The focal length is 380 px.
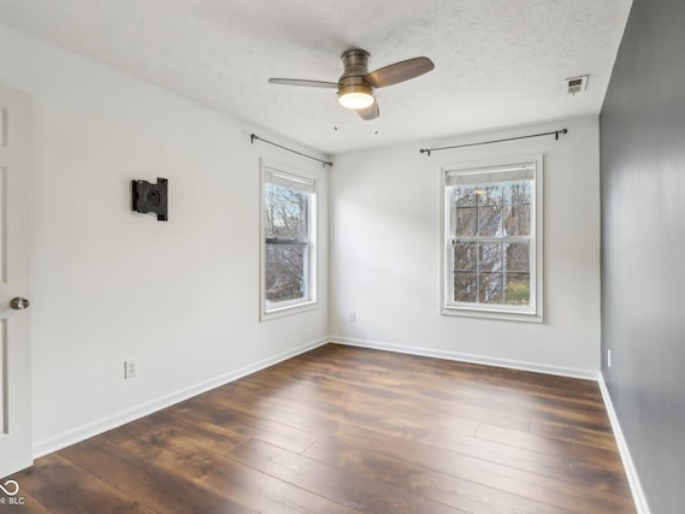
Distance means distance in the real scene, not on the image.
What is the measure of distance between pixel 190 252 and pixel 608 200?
328cm

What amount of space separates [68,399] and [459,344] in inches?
134

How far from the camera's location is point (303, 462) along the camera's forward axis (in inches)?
84.0

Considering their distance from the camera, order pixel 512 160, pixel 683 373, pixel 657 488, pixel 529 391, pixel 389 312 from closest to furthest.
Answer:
pixel 683 373 → pixel 657 488 → pixel 529 391 → pixel 512 160 → pixel 389 312

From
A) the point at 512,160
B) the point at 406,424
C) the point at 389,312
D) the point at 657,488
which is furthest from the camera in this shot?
the point at 389,312

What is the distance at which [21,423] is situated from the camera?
2.09 metres

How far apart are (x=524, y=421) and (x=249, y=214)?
2891mm

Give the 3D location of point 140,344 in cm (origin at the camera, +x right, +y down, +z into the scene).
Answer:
(-146, 64, 278)

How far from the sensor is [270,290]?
4117 millimetres

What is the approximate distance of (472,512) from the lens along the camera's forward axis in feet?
5.58

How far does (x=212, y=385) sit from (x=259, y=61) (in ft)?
8.54

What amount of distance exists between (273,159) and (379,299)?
2002 mm

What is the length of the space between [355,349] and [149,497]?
2.90 meters

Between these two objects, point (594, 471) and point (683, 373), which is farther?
point (594, 471)

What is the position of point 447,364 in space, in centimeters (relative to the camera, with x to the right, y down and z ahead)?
(111, 112, 393)

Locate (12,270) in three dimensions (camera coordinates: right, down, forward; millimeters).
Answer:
(-1765, 70, 2078)

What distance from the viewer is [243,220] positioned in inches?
143

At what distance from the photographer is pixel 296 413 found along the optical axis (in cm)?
279

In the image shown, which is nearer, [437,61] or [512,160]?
[437,61]

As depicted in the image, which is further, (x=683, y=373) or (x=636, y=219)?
(x=636, y=219)

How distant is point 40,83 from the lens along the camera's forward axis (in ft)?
7.45

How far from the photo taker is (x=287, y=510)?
5.70ft

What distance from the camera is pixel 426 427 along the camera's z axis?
2.53 m
